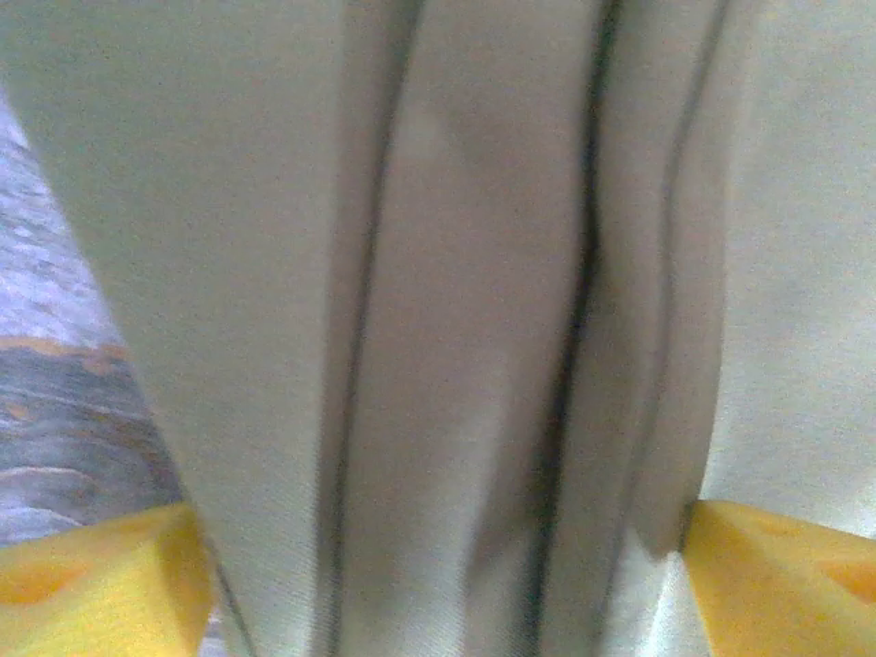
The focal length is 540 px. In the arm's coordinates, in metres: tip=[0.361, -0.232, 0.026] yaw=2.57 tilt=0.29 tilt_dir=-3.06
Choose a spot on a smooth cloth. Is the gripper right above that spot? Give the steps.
Smooth cloth: pixel (330, 201)
Where the gripper would land: (452, 531)
Error right in the picture ~ -0.017 m
Error up in the picture ~ 0.056 m
Picture right, in the arm's axes = (cos(yaw), sin(yaw)) = (cos(2.57), sin(2.57)) = (-0.841, 0.541)
Picture up, in the arm's axes = (-sin(yaw), cos(yaw)) = (-0.541, -0.841)
Move = error right * picture right + error up * picture up = -0.017 * (-0.841, 0.541) + 0.056 * (-0.541, -0.841) = (-0.016, -0.056) m
Target = tip + move = (0.361, -0.232) + (-0.016, -0.056) = (0.345, -0.288) m
Distance to move = sqrt((-0.016)**2 + (-0.056)**2) = 0.058 m
Lined up (within 0.02 m)? 0.058 >= 0.02, so no
